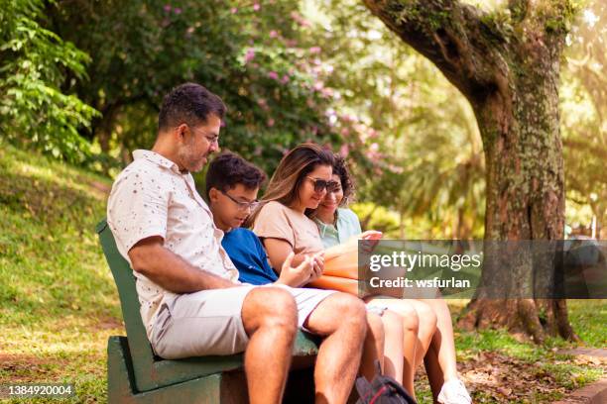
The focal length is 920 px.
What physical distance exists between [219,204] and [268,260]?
0.52 meters

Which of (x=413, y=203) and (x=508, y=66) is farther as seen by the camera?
(x=413, y=203)

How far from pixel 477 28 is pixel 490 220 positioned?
171 centimetres

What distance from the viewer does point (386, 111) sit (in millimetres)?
22875

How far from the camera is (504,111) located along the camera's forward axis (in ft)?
26.7

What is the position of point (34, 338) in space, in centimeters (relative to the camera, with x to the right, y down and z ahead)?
(-213, 108, 728)

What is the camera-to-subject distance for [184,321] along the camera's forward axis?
3.37 m

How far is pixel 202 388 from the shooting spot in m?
3.33

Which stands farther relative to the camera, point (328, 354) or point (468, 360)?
point (468, 360)

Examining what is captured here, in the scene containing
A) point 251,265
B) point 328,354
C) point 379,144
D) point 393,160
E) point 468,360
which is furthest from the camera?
point 393,160

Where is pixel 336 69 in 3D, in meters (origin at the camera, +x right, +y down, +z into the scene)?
(0.59, -2.36, 16.41)

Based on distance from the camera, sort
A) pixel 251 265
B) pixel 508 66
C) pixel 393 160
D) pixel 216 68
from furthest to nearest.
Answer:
pixel 393 160, pixel 216 68, pixel 508 66, pixel 251 265

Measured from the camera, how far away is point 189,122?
3725mm

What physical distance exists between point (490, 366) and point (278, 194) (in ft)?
8.62

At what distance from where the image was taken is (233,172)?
13.5ft

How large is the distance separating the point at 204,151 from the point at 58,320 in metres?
4.84

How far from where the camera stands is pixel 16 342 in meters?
7.04

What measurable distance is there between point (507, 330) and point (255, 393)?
5358 millimetres

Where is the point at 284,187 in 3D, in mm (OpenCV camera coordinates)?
(-100, -75, 4781)

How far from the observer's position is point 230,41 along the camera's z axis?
563 inches

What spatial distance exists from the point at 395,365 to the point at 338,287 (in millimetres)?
626

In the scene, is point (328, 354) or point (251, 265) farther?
point (251, 265)

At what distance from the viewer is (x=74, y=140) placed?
10180mm
